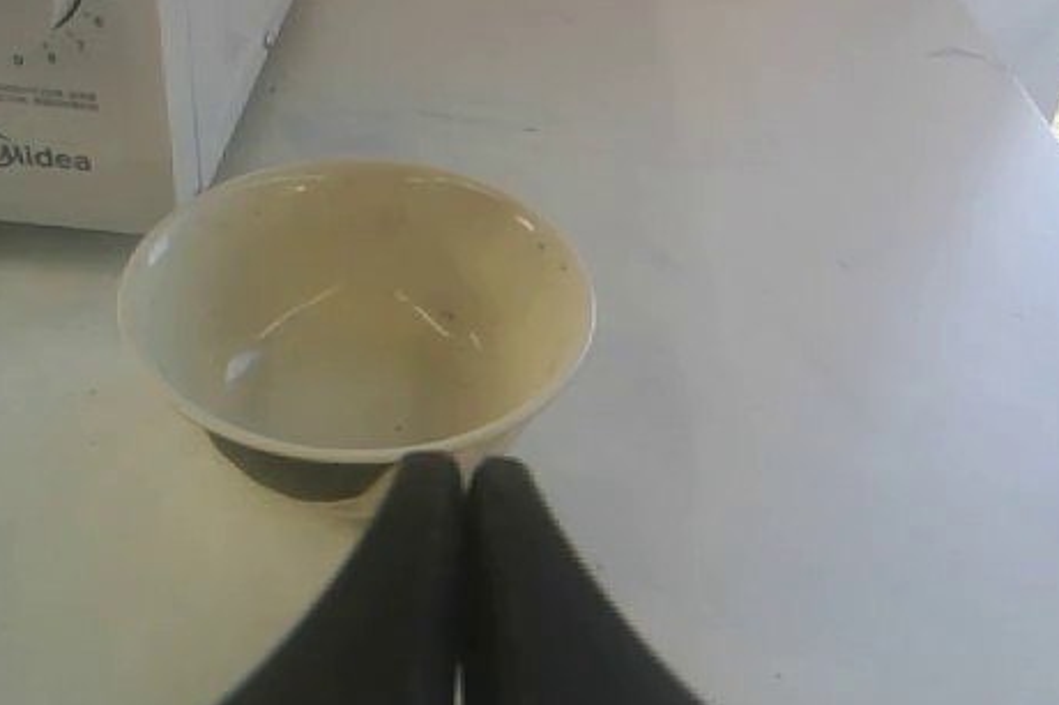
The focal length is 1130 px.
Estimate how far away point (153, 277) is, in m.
0.316
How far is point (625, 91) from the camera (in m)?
0.527
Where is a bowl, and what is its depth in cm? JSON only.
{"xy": [357, 312], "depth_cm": 37.9}
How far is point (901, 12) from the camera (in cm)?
61.5
